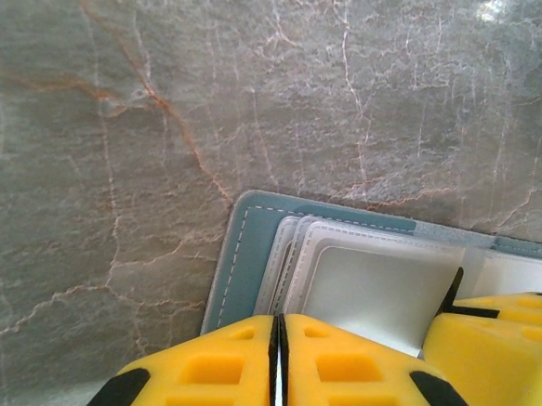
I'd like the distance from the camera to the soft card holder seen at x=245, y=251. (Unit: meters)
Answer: roughly 0.091 meters
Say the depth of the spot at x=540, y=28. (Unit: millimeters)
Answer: roughly 112 millimeters
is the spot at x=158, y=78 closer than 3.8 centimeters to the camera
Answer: no
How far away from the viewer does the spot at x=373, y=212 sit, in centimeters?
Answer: roughly 10.7 centimeters
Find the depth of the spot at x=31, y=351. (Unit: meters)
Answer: roughly 0.079 meters
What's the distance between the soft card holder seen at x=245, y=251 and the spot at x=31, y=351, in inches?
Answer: roughly 2.0 inches
